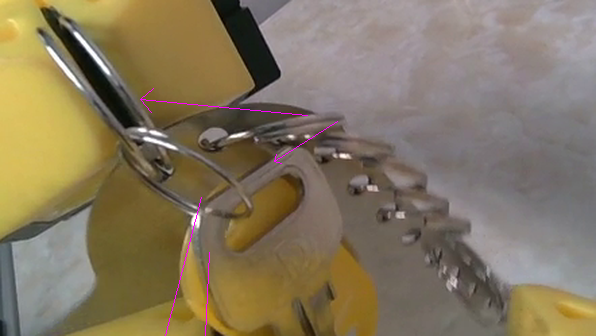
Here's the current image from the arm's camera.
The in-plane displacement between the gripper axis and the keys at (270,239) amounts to 1.5 cm to the left and 2.6 cm up.
